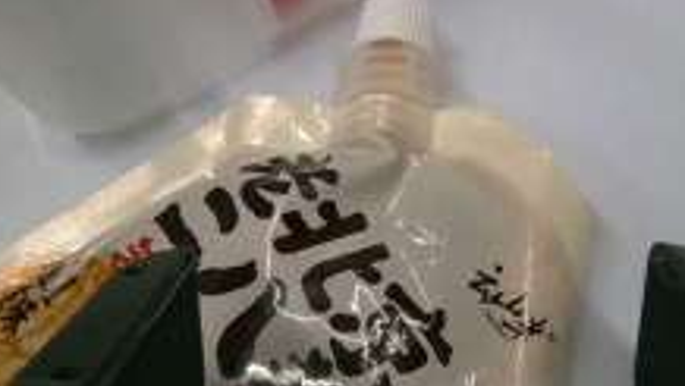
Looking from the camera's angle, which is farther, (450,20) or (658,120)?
(450,20)

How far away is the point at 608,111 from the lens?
0.137 m

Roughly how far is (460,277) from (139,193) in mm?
68

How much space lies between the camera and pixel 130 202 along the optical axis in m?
0.138

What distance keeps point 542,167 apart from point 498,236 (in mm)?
17

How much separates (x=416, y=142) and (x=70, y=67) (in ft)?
0.246

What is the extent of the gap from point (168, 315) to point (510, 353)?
49 millimetres

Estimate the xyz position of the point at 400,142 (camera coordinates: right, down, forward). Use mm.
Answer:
(11, -9, 131)

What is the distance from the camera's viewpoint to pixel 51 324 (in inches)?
4.58

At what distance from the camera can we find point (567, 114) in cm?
13.9

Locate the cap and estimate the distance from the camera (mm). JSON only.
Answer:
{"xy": [391, 26], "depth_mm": 141}

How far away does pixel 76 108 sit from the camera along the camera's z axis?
0.519 feet

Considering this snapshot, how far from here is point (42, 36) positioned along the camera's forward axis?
139mm

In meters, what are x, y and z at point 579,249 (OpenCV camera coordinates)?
(0.039, 0.009, 0.110)

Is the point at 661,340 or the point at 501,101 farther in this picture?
the point at 501,101

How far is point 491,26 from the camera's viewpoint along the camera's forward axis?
0.528 feet

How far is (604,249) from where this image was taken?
0.118m

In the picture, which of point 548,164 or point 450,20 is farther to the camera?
point 450,20

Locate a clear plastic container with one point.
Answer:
(89, 7)

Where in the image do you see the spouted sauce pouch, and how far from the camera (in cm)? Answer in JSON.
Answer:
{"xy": [328, 337], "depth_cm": 10.6}
